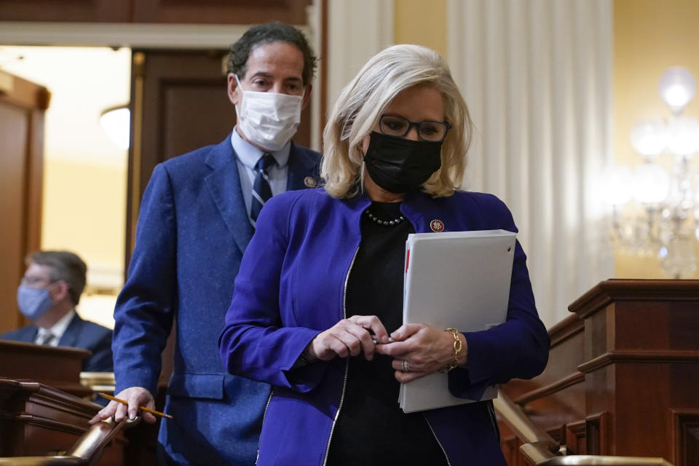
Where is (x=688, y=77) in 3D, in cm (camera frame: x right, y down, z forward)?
(187, -86, 564)

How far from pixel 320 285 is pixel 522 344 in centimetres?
40

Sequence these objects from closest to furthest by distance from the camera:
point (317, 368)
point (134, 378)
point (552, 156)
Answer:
point (317, 368) < point (134, 378) < point (552, 156)

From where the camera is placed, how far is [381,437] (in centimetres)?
185

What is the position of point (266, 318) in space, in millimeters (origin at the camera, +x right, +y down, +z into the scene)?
(-163, 169, 2010)

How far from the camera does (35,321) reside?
228 inches

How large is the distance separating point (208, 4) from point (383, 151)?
376 centimetres

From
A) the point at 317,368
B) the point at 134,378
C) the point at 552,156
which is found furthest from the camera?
the point at 552,156

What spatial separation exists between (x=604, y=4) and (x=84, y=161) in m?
6.05

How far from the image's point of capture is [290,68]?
2807mm

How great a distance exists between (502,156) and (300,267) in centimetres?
352

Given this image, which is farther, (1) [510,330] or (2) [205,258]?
(2) [205,258]

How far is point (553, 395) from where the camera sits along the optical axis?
3.08m

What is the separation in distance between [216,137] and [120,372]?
300cm

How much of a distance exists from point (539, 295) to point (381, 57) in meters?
3.38

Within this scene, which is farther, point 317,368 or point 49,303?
point 49,303

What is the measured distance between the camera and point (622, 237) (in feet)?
17.8

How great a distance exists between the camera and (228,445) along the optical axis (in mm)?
2484

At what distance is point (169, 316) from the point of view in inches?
105

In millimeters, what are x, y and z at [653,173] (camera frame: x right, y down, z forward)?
(1643, -321, 5516)

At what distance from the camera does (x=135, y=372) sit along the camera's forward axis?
2.53 m

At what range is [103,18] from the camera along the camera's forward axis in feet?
18.1

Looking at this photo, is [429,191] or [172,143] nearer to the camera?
[429,191]
